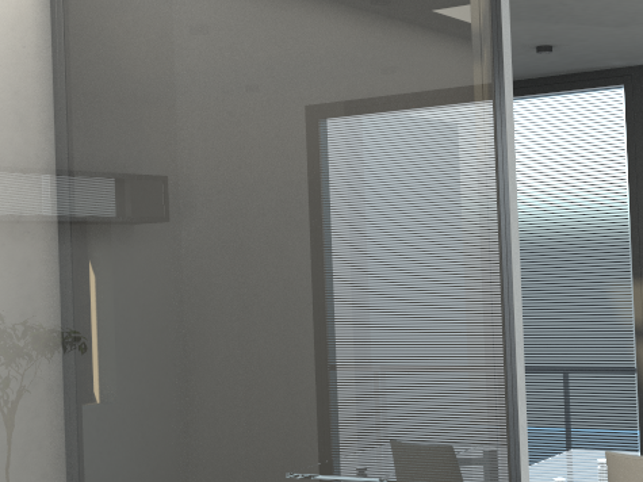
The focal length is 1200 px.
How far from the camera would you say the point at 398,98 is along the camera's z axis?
2865mm

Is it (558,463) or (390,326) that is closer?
(390,326)

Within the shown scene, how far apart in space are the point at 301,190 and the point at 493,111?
92 cm

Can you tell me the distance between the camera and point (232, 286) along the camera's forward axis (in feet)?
7.70

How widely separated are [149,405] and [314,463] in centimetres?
51

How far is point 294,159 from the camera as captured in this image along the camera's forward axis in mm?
2523

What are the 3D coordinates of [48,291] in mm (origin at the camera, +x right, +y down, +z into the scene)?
(-432, 81, 1987)

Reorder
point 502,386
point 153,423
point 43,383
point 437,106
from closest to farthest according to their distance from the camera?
point 43,383 → point 153,423 → point 437,106 → point 502,386

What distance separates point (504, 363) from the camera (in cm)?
324

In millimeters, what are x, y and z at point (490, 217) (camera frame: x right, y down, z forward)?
(456, -64, 3215)

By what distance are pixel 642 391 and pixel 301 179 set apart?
4473 millimetres

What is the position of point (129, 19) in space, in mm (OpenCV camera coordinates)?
(-333, -388, 2157)

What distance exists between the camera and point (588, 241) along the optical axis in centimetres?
671

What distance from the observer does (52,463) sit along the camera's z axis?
1.98 metres

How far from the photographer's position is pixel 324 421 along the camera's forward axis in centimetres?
257

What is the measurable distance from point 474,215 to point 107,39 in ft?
4.30

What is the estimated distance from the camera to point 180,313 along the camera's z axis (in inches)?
87.8

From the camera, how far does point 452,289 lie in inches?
119

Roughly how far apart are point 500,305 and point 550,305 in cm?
371

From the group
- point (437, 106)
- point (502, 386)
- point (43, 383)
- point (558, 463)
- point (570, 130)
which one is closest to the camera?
point (43, 383)

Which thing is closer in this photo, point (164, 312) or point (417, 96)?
point (164, 312)

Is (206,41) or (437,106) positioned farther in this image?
(437,106)

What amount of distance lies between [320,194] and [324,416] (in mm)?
473
